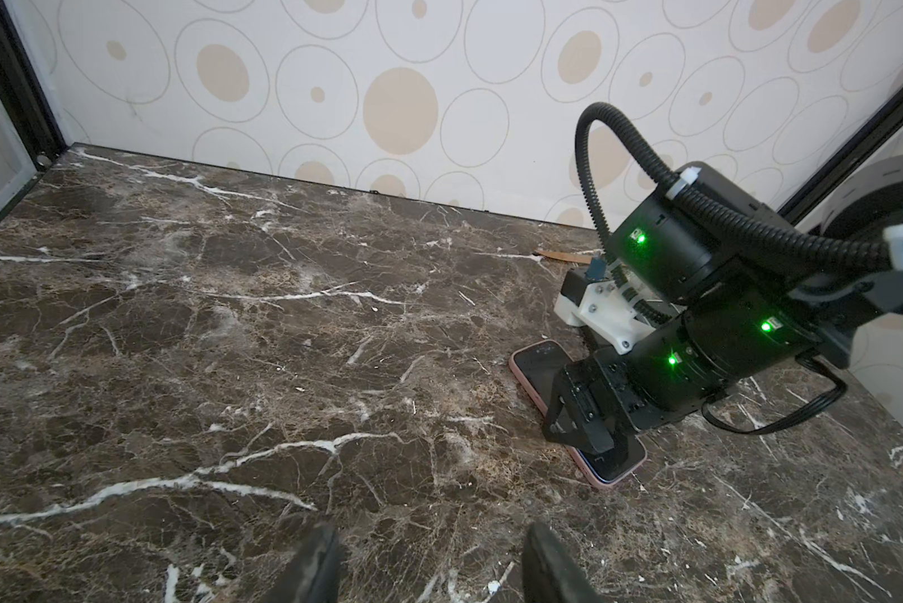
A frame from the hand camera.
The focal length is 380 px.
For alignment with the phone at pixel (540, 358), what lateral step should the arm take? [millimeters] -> 130 to the right
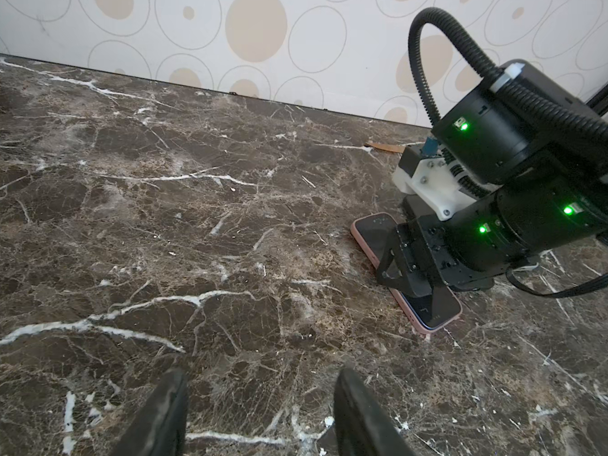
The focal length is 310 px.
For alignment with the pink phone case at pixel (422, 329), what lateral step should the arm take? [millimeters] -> 181 to the right
